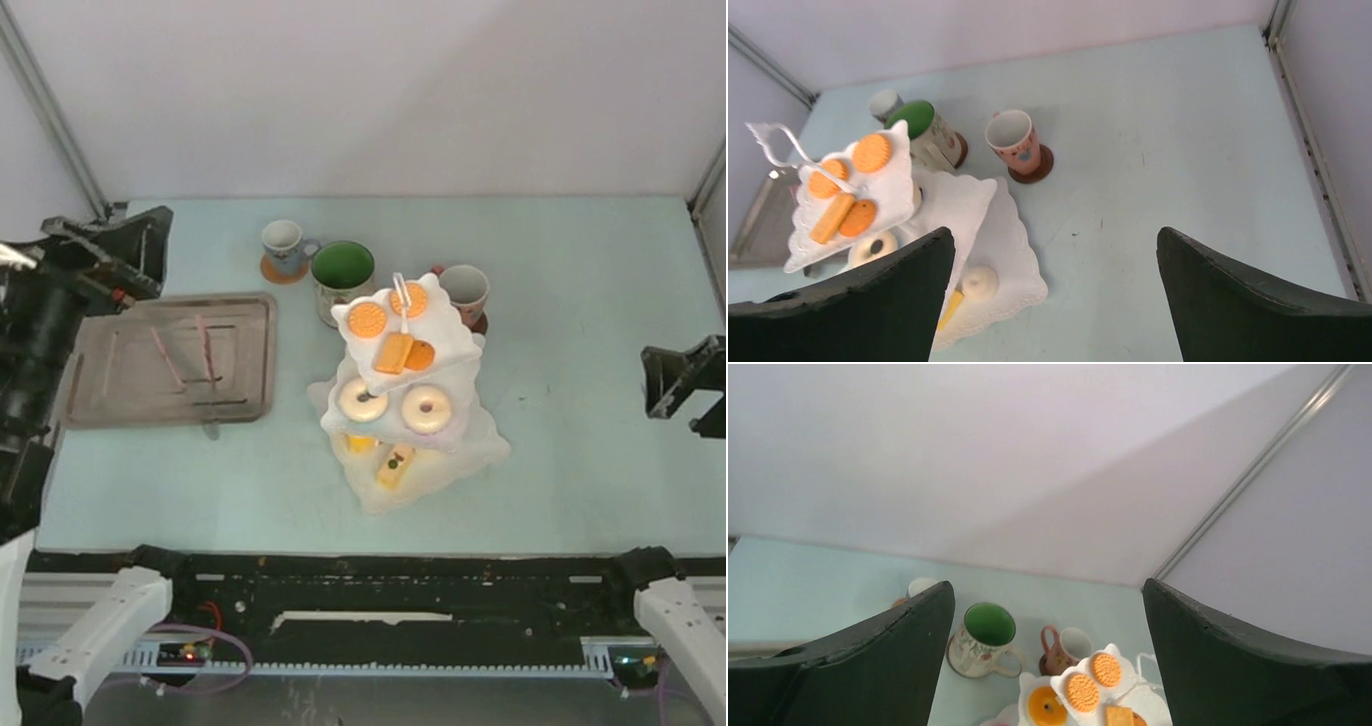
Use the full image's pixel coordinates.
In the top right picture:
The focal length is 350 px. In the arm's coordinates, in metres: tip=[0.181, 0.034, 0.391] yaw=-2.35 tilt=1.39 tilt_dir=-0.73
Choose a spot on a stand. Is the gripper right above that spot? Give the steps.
Stand: pixel (1010, 255)
Going straight down, the gripper lands at: (1121, 333)
Error right in the picture ≈ -0.171 m
Error up in the picture ≈ 0.125 m
Picture right, in the arm's axes = (cos(yaw), sin(yaw)) = (cos(-2.35), sin(-2.35)) = (-0.703, -0.711)
Picture up, in the arm's axes = (-sin(yaw), cos(yaw)) = (0.711, -0.703)
Move = error right × picture right + error up × picture up = -0.171 × (-0.703, -0.711) + 0.125 × (0.711, -0.703) = (0.209, 0.034) m
Goal = tip + move = (0.181, 0.034) + (0.209, 0.034) = (0.390, 0.068) m
Length of the move = √(0.209² + 0.034²) = 0.212 m
Lined up (within 0.02 m)? 0.212 ≥ 0.02, so no
